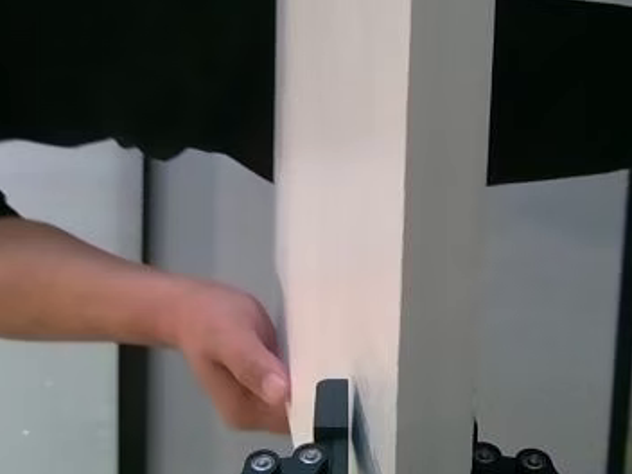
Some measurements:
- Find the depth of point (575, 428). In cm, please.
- about 148.5cm
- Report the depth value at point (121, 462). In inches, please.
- about 53.1in
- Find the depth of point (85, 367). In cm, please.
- about 132.3cm
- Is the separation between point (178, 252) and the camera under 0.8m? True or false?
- false
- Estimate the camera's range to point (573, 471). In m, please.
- about 1.498m
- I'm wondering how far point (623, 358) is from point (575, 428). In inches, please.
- about 7.2in
